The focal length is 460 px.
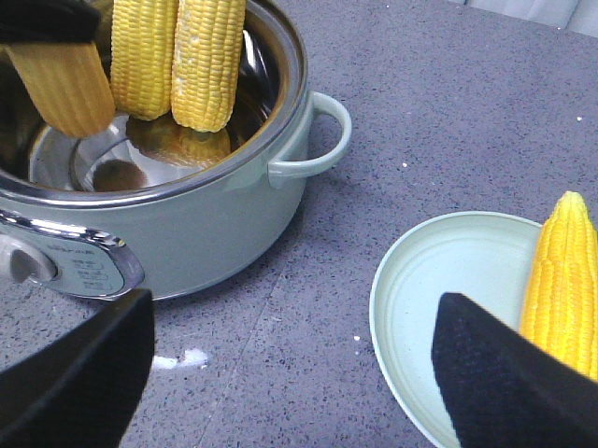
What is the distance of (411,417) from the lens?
0.285m

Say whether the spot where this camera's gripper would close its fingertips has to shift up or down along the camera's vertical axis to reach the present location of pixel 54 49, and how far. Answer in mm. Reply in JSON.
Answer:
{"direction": "up", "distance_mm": 115}

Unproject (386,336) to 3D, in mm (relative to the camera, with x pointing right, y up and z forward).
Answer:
(61, -90, 327)

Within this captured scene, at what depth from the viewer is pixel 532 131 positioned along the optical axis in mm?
480

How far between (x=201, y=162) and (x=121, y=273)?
0.139 metres

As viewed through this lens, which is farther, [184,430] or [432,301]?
[432,301]

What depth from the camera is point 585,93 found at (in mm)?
519

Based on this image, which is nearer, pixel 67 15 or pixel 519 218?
pixel 67 15

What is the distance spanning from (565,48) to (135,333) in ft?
2.056

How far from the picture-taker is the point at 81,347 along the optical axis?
86 mm

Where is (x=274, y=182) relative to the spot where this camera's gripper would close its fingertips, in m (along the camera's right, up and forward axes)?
(-0.016, 0.047, 0.169)

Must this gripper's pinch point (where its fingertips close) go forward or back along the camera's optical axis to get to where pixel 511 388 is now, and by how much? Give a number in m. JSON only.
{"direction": "back", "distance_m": 0.035}

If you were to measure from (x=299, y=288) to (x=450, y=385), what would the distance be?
0.838ft

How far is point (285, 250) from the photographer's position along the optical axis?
0.382 metres

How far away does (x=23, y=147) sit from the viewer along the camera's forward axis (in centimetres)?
35.3

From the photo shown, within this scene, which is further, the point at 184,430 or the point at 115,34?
the point at 115,34

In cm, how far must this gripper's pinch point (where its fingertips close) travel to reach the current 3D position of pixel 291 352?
22.6

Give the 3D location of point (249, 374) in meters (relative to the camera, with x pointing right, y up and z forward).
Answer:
(-0.035, -0.115, 0.324)

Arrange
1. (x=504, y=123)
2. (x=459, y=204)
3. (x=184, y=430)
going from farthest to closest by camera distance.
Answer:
(x=504, y=123), (x=459, y=204), (x=184, y=430)

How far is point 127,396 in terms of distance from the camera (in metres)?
0.103

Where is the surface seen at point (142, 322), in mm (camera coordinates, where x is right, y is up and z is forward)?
(-37, -27, 110)

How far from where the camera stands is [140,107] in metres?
0.363

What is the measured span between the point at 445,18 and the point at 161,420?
0.554 meters

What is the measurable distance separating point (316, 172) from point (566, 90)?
0.390 metres

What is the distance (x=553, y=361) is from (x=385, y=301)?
257 mm

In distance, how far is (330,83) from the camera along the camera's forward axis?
51.1cm

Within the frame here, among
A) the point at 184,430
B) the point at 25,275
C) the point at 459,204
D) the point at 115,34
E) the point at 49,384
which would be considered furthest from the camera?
the point at 459,204
